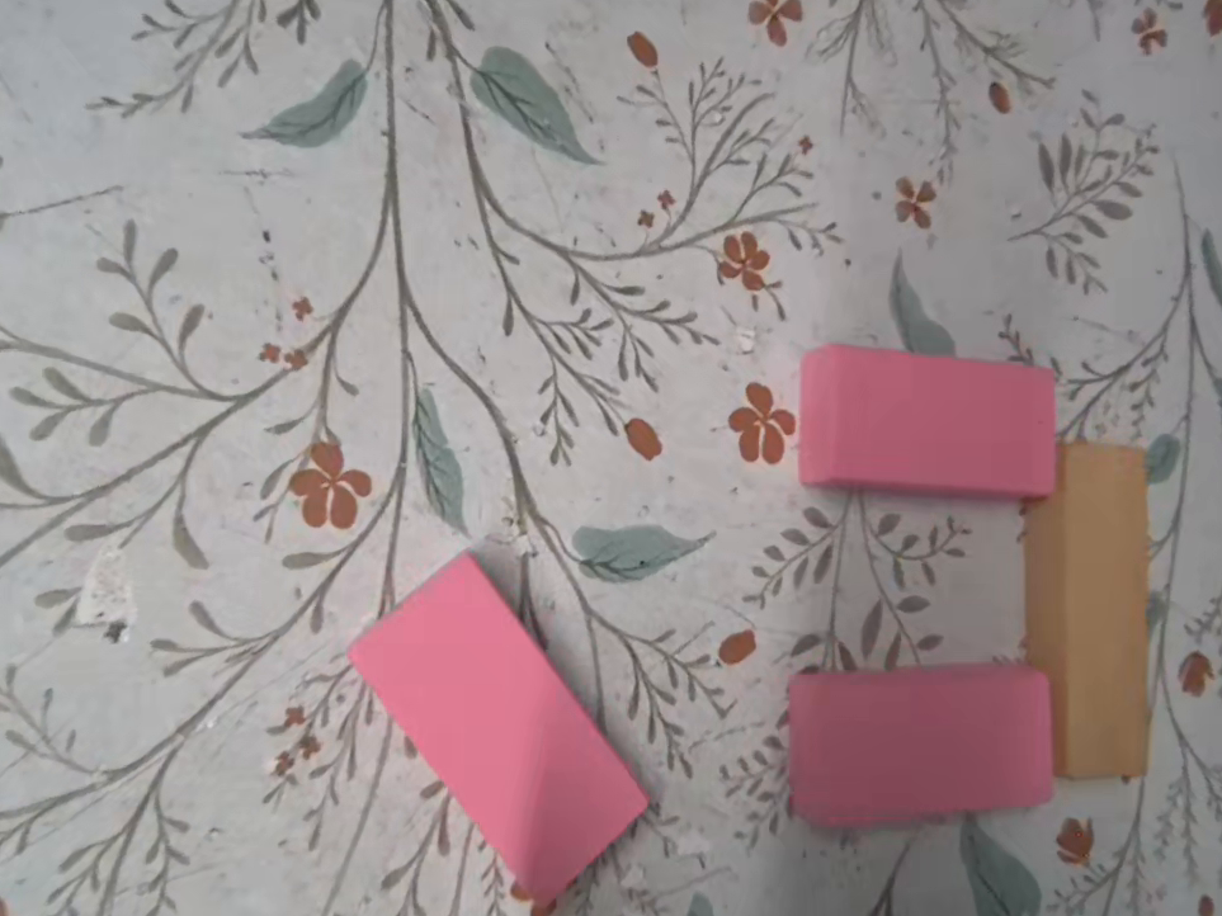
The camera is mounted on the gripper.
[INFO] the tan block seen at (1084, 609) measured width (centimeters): 2.9
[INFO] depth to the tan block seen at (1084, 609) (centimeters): 20.6
